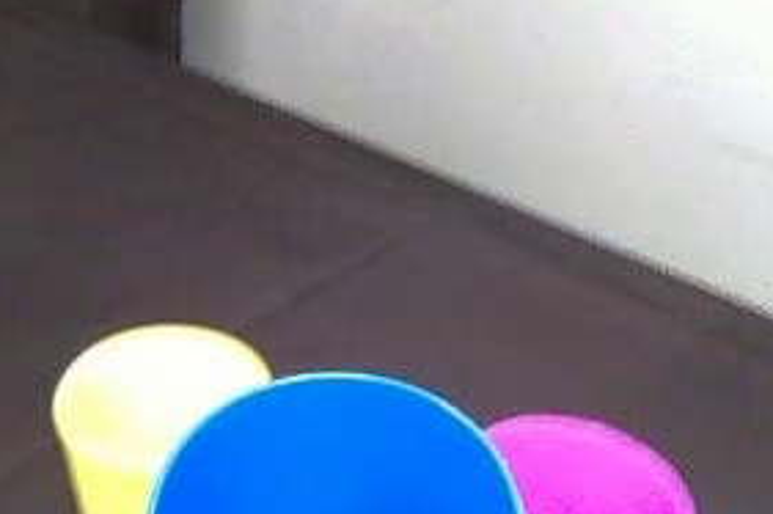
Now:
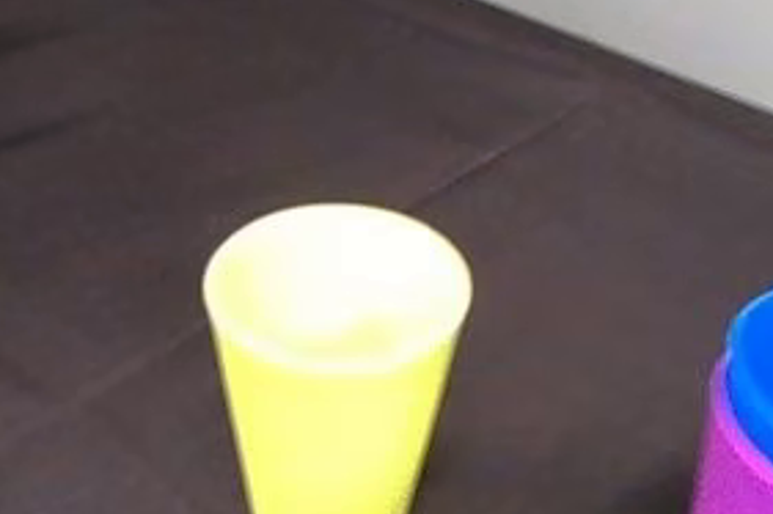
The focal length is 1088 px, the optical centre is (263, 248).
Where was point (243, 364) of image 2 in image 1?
[85, 464]
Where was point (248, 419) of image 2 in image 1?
[93, 509]
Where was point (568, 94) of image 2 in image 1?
[402, 216]
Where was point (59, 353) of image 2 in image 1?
out of view
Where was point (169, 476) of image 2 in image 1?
out of view
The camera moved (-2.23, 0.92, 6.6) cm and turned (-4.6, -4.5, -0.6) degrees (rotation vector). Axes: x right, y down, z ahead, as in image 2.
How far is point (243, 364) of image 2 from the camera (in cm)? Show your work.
Match in image 1: (85, 464)
Lens distortion: small
Corrected for the turn = (85, 464) rotated by (4.6, 4.5, 0.6) degrees = (172, 371)
Shift in x = 172 − 243 = -71 px
Pixels from centre = 172 − 263 = -91 px
Depth = (focal length × move right − pixels from centre × move ahead) / shift = (1088 × (-2.23) − (-91) × 6.6) / (-71) = (-2426.24 − (-600.6)) / (-71) = -1825.64 / (-71) = 25.7 cm
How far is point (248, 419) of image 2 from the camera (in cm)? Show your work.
Match in image 1: (93, 509)
Lens distortion: small
Corrected for the turn = (93, 509) rotated by (4.6, 4.5, 0.6) degrees = (179, 415)
Shift in x = 179 − 248 = -69 px
Pixels from centre = 179 − 263 = -84 px
Depth = (focal length × move right − pixels from centre × move ahead) / shift = (1088 × (-2.23) − (-84) × 6.6) / (-69) = (-2426.24 − (-554.4)) / (-69) = -1871.84 / (-69) = 27.1 cm
